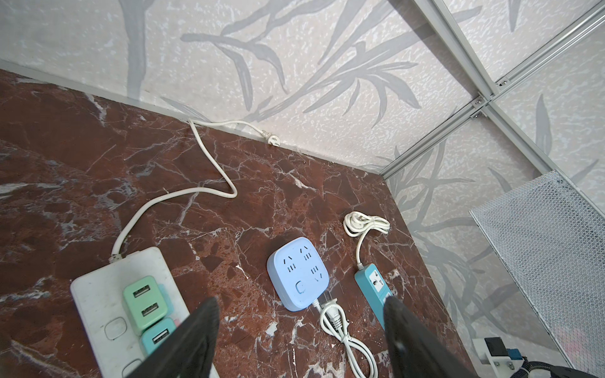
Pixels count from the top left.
Always grabbing the leftmost remaining item in view, which of the teal plug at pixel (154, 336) or the light blue square socket hub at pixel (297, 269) gets picked second? The light blue square socket hub.
If the image were flipped so that up becomes down, which side of the teal plug would the teal power strip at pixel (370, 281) be on, left or right? Right.
Which of the teal power strip or the teal plug would a ball rolled straight from the camera at constant speed hit first, if aimed at each in turn? The teal plug.
With two side-by-side cameras at this spot, which would have the smaller pixel offset between views: the teal power strip or the teal plug? The teal power strip.
A stop to keep the teal power strip from being shoved away by the gripper should go on which side of the teal power strip, left or right, in the camera's view? Right.
